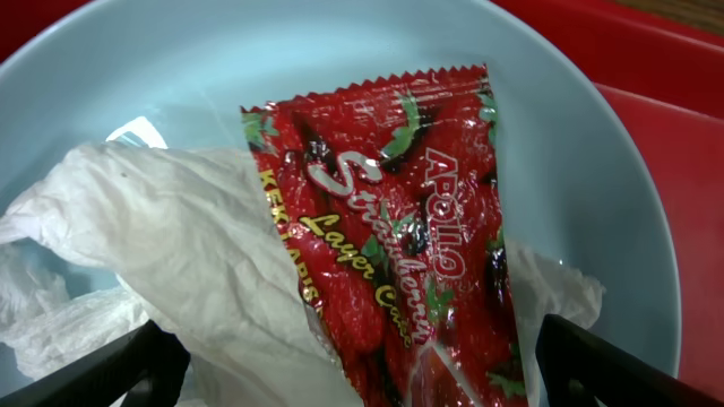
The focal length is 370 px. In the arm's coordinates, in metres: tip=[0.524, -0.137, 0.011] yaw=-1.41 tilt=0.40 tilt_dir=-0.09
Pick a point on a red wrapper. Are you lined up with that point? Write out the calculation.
Red wrapper: pixel (395, 226)
Going straight down, the gripper lands at: (358, 334)
Offset right in the picture ≈ 0.010 m
Offset up in the picture ≈ 0.028 m
Picture right, in the arm's axes = (cos(yaw), sin(yaw)) = (cos(-1.41), sin(-1.41)) = (0.160, -0.987)
Picture up, in the arm's axes = (-sin(yaw), cos(yaw)) = (0.987, 0.160)
Move = offset right · picture right + offset up · picture up = 0.010 · (0.160, -0.987) + 0.028 · (0.987, 0.160) = (0.029, -0.005) m
Goal = tip + move = (0.524, -0.137) + (0.029, -0.005) = (0.553, -0.142) m
Length of the move = √(0.029² + (-0.005)²) = 0.029 m
Lined up (within 0.02 m)? 0.029 ≥ 0.02, so no
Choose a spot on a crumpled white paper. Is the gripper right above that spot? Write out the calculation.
Crumpled white paper: pixel (180, 260)
Going straight down, the gripper lands at: (358, 334)
Offset right in the picture ≈ -0.045 m
Offset up in the picture ≈ 0.020 m
Picture right, in the arm's axes = (cos(yaw), sin(yaw)) = (cos(-1.41), sin(-1.41)) = (0.160, -0.987)
Picture up, in the arm's axes = (-sin(yaw), cos(yaw)) = (0.987, 0.160)
Move = offset right · picture right + offset up · picture up = -0.045 · (0.160, -0.987) + 0.020 · (0.987, 0.160) = (0.013, 0.048) m
Goal = tip + move = (0.524, -0.137) + (0.013, 0.048) = (0.537, -0.089) m
Length of the move = √(0.013² + 0.048²) = 0.050 m
Lined up (within 0.02 m)? 0.050 ≥ 0.02, so no
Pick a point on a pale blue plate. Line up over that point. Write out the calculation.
Pale blue plate: pixel (588, 170)
Going straight down, the gripper lands at: (358, 334)
Offset right in the picture ≈ 0.068 m
Offset up in the picture ≈ 0.044 m
Picture right, in the arm's axes = (cos(yaw), sin(yaw)) = (cos(-1.41), sin(-1.41)) = (0.160, -0.987)
Picture up, in the arm's axes = (-sin(yaw), cos(yaw)) = (0.987, 0.160)
Move = offset right · picture right + offset up · picture up = 0.068 · (0.160, -0.987) + 0.044 · (0.987, 0.160) = (0.054, -0.060) m
Goal = tip + move = (0.524, -0.137) + (0.054, -0.060) = (0.578, -0.197) m
Length of the move = √(0.054² + (-0.060)²) = 0.081 m
Lined up already (within 0.02 m)? 0.081 ≥ 0.02, so no
